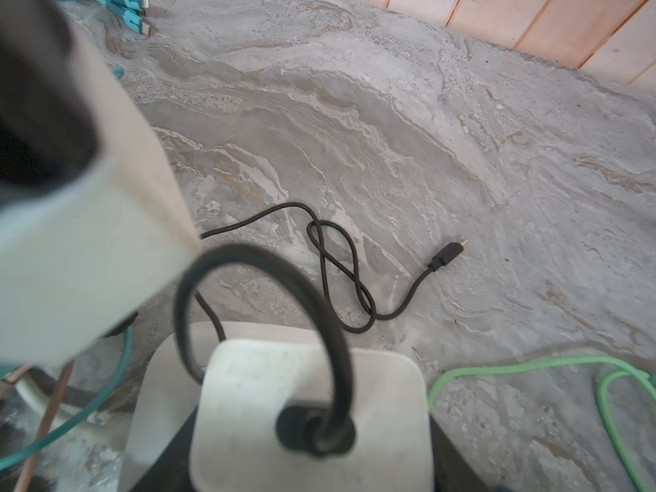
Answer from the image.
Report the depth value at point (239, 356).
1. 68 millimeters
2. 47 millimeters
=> 1.
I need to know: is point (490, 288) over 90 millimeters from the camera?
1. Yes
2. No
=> 1.
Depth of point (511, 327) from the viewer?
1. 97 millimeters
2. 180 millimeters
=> 2.
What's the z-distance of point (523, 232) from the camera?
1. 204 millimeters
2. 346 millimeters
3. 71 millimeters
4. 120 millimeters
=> 1.
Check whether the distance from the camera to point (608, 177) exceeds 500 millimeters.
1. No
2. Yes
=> 1.
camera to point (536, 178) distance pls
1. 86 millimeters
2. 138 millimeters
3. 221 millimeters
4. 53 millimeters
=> 3.
